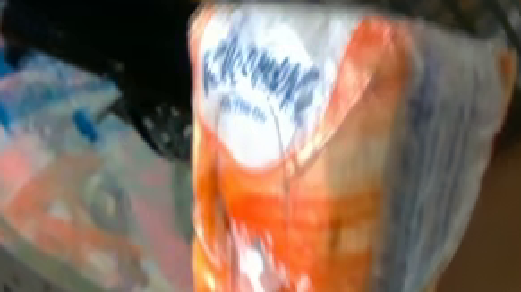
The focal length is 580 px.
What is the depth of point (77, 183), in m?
1.094
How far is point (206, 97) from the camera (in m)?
0.093
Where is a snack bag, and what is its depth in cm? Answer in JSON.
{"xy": [350, 97], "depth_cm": 7.5}
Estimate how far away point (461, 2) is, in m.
0.482
